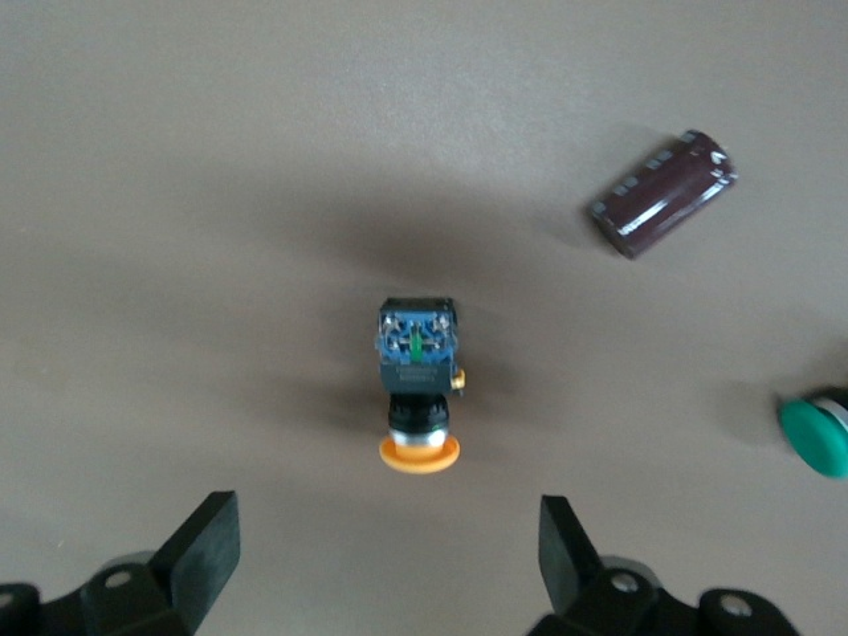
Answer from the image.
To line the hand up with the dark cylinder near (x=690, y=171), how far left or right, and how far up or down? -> Right by 117 mm, up by 114 mm
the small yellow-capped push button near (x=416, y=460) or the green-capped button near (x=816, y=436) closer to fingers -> The small yellow-capped push button
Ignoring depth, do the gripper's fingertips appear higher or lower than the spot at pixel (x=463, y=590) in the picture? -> Higher
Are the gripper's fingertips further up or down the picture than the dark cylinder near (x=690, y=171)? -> Down
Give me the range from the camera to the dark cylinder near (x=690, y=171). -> Around 204 mm
